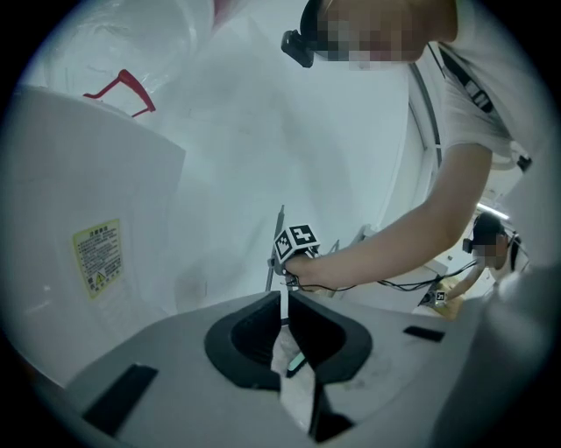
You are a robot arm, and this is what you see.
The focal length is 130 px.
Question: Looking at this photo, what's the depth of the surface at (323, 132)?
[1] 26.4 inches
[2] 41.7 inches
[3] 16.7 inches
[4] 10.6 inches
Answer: [3] 16.7 inches

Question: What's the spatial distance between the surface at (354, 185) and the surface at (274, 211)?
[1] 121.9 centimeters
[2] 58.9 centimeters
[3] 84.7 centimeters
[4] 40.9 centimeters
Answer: [4] 40.9 centimeters

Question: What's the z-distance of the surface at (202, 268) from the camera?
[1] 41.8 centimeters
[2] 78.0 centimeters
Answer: [1] 41.8 centimeters

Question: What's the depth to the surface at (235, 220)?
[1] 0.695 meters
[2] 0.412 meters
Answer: [2] 0.412 meters

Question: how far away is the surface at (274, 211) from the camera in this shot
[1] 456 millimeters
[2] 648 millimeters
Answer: [1] 456 millimeters

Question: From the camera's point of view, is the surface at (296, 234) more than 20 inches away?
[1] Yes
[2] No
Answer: [2] No

